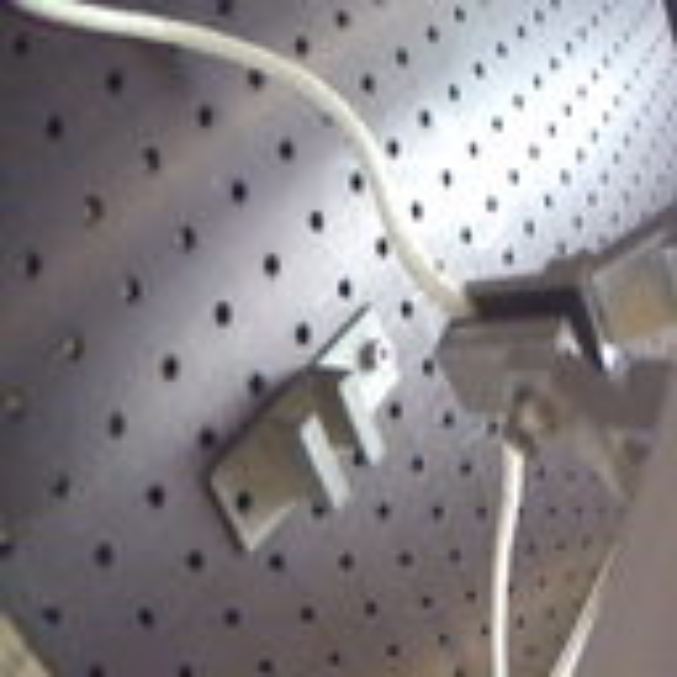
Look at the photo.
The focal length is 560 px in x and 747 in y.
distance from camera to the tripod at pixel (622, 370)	can't see any tripod
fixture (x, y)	(304, 441)
